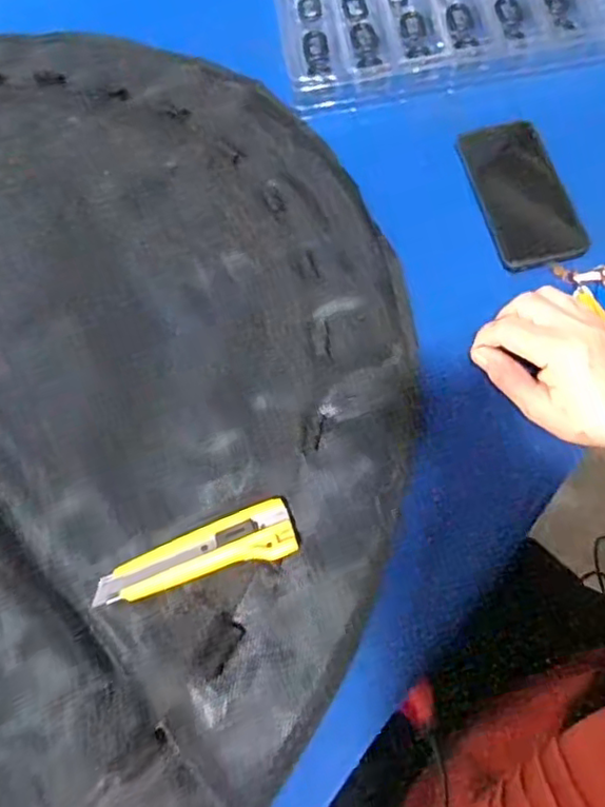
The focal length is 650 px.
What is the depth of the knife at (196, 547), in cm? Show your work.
Edge pixels: (92, 599), (293, 522)
Actual size across the line of sight ≈ 15.4 cm
Size in pixels = √((293 − 92)² + (599 − 522)²) = 215 px
Depth = focal length × actual size / size in pixels = 650 × 15.4 / 215 = 46.6 cm
